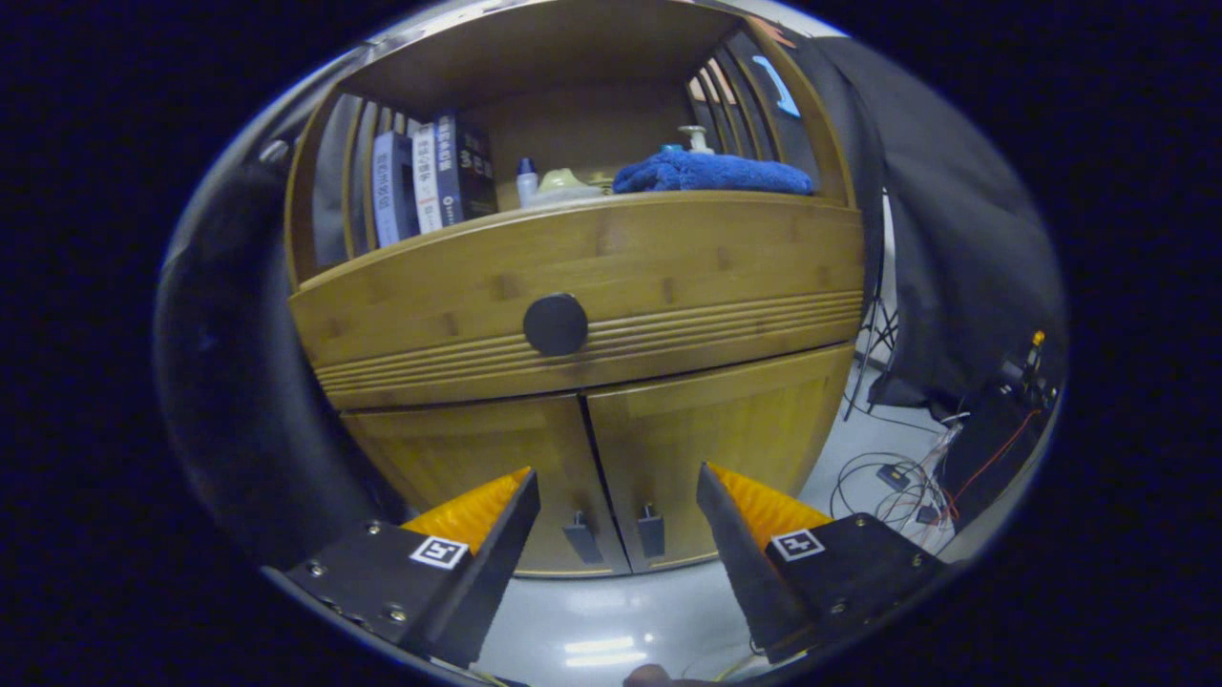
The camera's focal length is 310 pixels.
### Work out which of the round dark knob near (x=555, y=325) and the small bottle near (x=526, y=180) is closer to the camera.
The round dark knob

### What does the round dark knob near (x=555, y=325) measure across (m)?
About 0.041 m

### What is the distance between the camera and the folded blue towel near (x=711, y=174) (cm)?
About 21.1 cm

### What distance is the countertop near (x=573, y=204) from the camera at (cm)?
About 17.9 cm

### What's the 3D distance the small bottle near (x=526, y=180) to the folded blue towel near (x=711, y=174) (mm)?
About 295 mm

